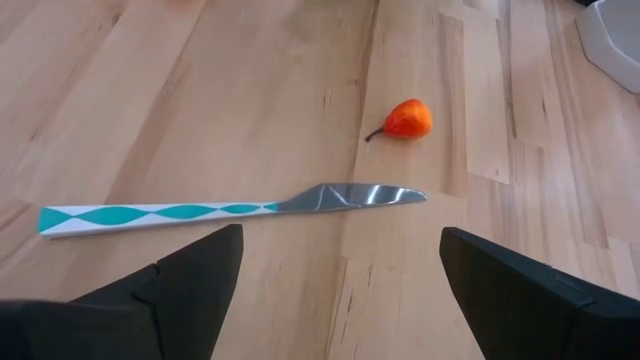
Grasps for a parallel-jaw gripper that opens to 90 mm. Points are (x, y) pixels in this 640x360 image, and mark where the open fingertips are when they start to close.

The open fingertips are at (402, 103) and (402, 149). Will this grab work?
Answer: Yes

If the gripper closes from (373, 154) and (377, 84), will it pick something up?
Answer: No

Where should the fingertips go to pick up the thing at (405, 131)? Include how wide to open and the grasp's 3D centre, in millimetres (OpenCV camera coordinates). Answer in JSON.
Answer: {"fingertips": [[400, 162], [404, 93]], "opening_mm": 65, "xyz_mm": [65, -43, 248]}

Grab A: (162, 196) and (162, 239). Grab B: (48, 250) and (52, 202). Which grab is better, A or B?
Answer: A

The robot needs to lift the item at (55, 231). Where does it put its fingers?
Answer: [[180, 245], [181, 189]]

